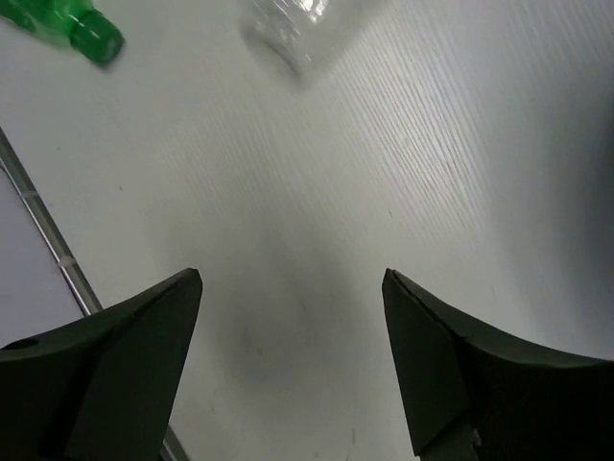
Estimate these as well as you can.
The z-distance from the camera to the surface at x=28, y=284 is 31.7cm.
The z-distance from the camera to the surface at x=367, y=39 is 25.9cm.
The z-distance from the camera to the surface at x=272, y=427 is 31.0cm.
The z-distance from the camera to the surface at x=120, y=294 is 31.0cm.
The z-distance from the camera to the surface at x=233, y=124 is 27.9cm.
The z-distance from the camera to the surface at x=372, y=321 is 28.7cm.
